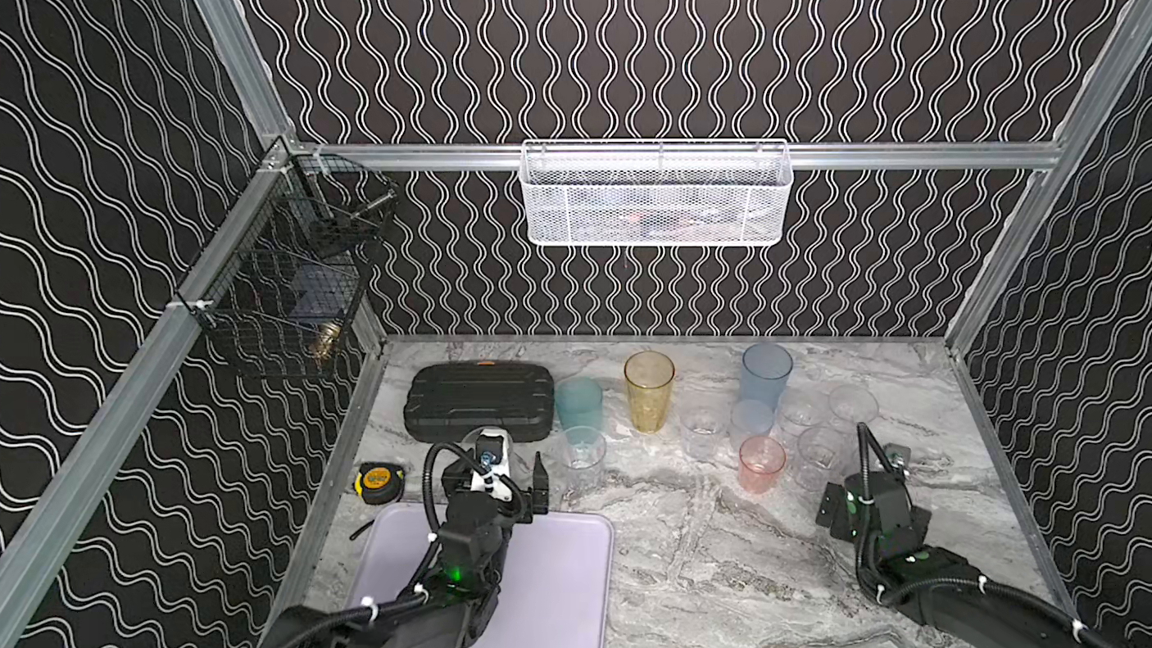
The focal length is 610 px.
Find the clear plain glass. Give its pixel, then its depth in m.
(705, 421), 1.075 m
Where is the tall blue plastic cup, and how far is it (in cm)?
(766, 367), 99.4 cm
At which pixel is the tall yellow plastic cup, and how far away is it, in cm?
(649, 378), 99.6 cm
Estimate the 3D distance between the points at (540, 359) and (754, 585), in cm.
58.6
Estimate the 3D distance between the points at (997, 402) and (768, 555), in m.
0.56
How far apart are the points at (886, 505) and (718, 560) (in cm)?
32.4
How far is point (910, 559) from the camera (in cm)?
67.0
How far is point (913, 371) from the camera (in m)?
1.18
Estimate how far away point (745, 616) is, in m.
0.88
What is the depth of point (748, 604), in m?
0.89
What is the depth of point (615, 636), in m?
0.86
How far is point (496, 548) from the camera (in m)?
0.71
